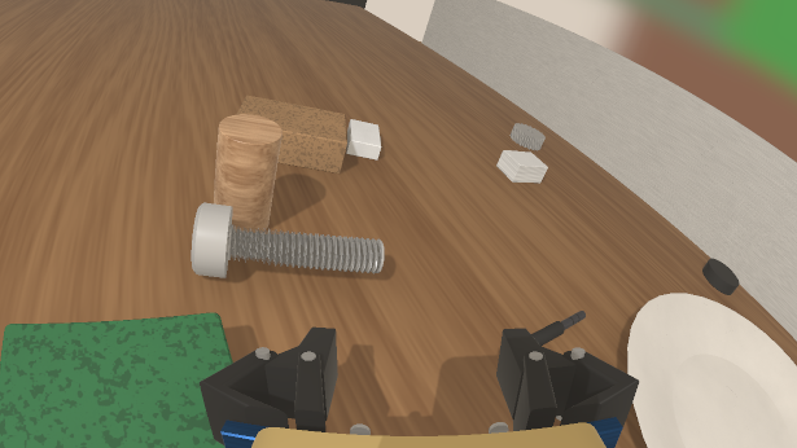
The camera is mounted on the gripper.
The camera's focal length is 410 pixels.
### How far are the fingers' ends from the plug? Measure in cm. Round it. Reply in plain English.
Roughly 13 centimetres.

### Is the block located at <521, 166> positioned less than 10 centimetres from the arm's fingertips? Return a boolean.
False

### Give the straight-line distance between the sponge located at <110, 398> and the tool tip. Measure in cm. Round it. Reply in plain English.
My estimate: 11 centimetres.

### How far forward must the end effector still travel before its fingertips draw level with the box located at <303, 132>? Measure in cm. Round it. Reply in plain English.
About 18 centimetres.

